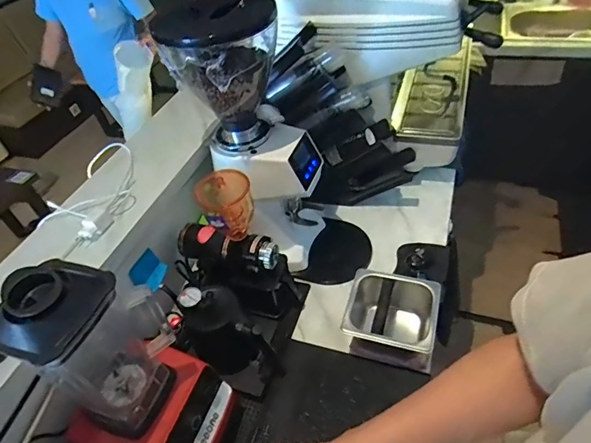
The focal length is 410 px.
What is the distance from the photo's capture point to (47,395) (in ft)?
2.218

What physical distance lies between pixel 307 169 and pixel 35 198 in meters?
1.719

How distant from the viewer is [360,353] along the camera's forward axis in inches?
33.86

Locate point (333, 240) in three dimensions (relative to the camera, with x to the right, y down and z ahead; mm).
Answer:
(101, 50, 1095)

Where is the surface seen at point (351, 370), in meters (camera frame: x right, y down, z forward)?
(0.116, 0.307, 0.849)

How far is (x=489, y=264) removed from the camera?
5.718ft

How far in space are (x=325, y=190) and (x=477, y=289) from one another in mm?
949

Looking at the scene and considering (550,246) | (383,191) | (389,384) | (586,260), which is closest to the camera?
(586,260)

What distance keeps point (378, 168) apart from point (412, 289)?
0.368 m

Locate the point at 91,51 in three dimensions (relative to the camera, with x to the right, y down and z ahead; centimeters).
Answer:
(-89.9, -75.0, 181.8)

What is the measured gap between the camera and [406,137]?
1088mm

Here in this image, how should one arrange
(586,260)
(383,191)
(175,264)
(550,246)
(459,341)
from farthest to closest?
(550,246)
(459,341)
(383,191)
(175,264)
(586,260)

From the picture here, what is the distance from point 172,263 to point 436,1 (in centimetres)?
77.9

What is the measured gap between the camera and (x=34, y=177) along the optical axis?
1923mm

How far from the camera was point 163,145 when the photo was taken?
0.988 m

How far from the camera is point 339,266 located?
107.7 cm

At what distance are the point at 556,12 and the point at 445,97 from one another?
1160mm

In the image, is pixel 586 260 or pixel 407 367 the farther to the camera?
pixel 407 367

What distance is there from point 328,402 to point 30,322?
564mm

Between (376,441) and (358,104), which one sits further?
(358,104)

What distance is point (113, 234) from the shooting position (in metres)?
0.792

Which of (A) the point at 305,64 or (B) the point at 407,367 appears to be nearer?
(B) the point at 407,367

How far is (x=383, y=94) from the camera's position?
1043mm
